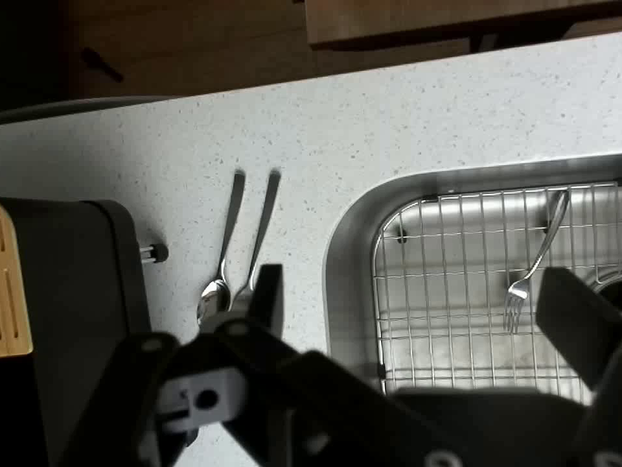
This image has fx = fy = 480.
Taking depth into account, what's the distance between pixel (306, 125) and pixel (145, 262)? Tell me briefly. Around 206 mm, point to point.
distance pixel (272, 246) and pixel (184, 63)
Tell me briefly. Somewhere around 1201 mm.
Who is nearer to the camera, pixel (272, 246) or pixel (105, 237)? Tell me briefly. Pretty sure it's pixel (105, 237).
